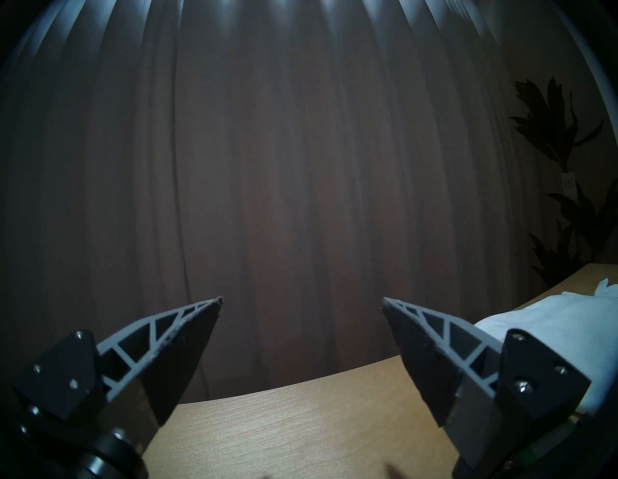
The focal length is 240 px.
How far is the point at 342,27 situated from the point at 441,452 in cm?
126.7

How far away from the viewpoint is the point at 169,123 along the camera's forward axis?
72.6 centimetres

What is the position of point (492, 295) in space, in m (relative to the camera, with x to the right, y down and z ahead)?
(0.865, 0.266, 0.977)

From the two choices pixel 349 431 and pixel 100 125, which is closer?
pixel 349 431

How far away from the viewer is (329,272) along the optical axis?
31.65 inches

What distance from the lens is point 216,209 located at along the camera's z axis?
2.434ft

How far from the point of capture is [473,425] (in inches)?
2.01

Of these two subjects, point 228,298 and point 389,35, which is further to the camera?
point 389,35

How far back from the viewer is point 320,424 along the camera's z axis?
0.655 feet

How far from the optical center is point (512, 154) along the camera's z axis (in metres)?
1.044

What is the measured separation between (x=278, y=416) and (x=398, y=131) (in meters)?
0.973

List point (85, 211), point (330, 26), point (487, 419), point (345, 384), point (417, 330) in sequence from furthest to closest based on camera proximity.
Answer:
point (330, 26)
point (85, 211)
point (345, 384)
point (417, 330)
point (487, 419)

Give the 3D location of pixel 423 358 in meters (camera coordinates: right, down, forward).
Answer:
(0.042, 0.042, 0.077)

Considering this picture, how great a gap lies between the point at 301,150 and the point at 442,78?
2.632ft

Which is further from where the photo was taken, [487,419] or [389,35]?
[389,35]

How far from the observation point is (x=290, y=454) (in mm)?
166

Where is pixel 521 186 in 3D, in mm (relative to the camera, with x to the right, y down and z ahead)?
(1123, -270, 1045)

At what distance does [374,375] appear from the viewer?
0.884ft

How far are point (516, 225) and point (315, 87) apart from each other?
1144 mm

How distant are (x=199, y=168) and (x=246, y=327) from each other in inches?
21.18

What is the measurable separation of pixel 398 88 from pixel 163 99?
89.6 centimetres

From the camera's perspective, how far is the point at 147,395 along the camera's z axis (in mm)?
59

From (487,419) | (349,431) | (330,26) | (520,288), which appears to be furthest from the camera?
(520,288)
